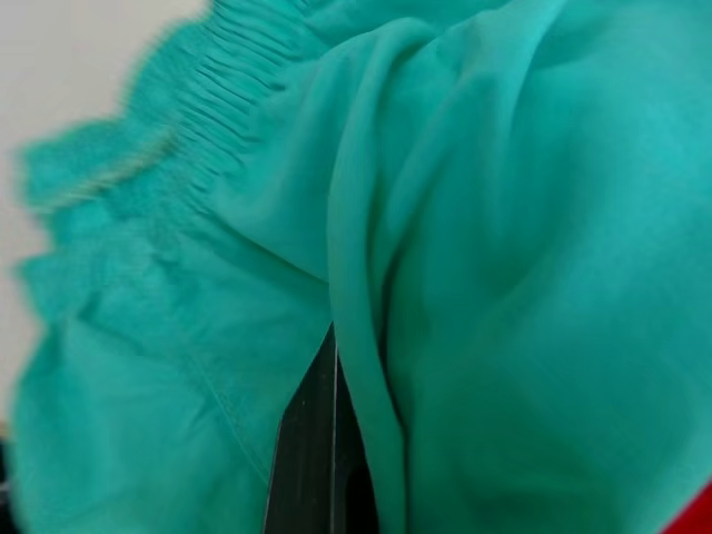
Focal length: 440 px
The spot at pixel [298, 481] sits 60 mm from the camera.
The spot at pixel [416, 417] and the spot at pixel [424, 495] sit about 11 mm from each other.
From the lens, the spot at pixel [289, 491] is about 60 mm away.
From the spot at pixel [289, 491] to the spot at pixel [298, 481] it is 2 mm.
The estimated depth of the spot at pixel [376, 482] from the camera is 65 mm.
